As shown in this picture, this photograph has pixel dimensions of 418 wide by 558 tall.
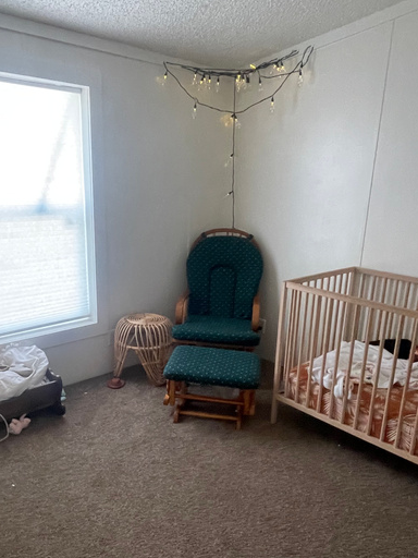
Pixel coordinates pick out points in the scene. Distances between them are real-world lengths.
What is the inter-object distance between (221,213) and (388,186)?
4.67 feet

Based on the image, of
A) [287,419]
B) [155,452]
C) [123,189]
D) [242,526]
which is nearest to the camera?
[242,526]

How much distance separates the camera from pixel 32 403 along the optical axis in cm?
247

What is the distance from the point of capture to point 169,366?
101 inches

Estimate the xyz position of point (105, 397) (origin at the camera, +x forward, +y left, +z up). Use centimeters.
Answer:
(287, 72, -82)

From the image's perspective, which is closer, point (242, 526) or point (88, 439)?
point (242, 526)

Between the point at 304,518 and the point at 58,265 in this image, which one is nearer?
the point at 304,518

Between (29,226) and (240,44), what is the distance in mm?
1851

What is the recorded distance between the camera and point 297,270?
3.33 metres

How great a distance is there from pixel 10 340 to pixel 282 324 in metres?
1.75

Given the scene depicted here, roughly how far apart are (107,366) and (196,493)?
1535 mm

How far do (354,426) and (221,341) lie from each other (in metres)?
1.07

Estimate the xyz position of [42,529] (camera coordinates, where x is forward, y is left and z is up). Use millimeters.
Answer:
(1693, 697, -1049)

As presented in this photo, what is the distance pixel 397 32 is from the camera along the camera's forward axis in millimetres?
2591

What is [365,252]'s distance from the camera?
2.89 m

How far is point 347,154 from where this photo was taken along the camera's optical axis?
2927 millimetres

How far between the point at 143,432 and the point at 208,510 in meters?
0.74

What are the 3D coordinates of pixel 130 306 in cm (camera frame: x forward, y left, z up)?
(331, 61, -22)

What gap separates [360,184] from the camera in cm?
287

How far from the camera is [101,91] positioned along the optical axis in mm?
2944

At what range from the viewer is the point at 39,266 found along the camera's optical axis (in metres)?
2.89

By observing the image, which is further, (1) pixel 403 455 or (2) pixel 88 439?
(2) pixel 88 439

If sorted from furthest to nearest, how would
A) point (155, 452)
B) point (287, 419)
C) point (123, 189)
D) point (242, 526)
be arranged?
1. point (123, 189)
2. point (287, 419)
3. point (155, 452)
4. point (242, 526)
